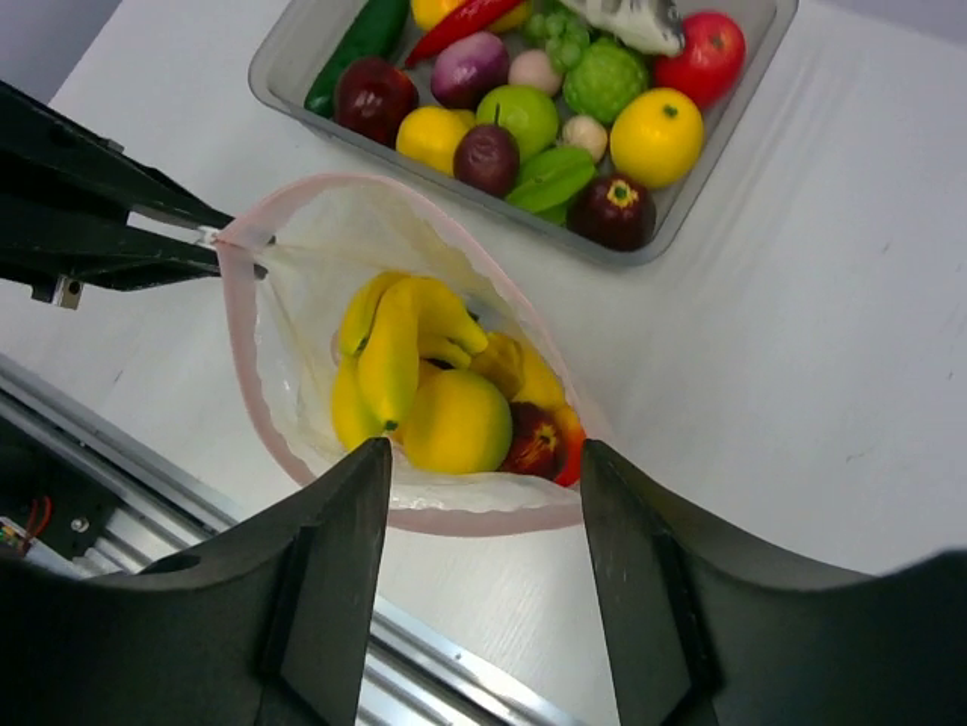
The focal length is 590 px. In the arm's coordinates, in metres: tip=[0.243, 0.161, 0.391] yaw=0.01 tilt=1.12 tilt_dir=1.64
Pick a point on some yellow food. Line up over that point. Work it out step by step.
Yellow food: pixel (458, 424)
Going straight down, the gripper lands at: (540, 498)
Offset right in the image ≈ -0.041 m
Offset up in the image ≈ 0.037 m
Image right, in the arm's axes = (cos(yaw), sin(yaw)) = (cos(0.01), sin(0.01)) = (1.000, 0.010)
Image up, in the arm's axes = (-sin(yaw), cos(yaw)) = (-0.010, 1.000)
Move = offset right · image right + offset up · image up = -0.041 · (1.000, 0.010) + 0.037 · (-0.010, 1.000) = (-0.041, 0.037) m
Target = tip + move = (0.243, 0.161) + (-0.041, 0.037) = (0.202, 0.198) m
Length of the move = √((-0.041)² + 0.037²) = 0.055 m
Already lined up (within 0.02 m)? 0.055 ≥ 0.02, so no
